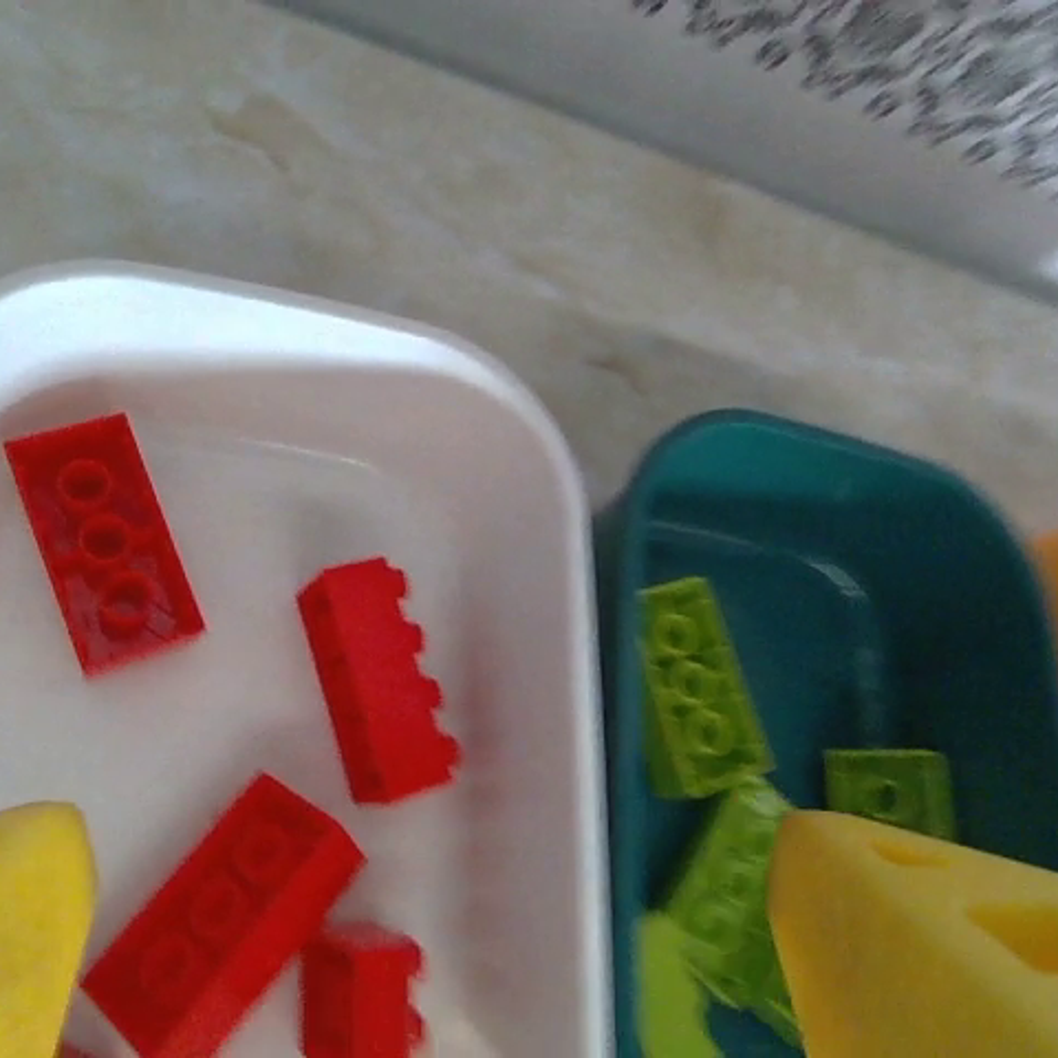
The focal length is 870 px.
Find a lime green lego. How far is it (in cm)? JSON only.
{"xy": [706, 743], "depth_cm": 27.3}
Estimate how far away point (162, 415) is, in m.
0.25
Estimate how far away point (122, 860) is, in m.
0.22
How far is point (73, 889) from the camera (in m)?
0.09
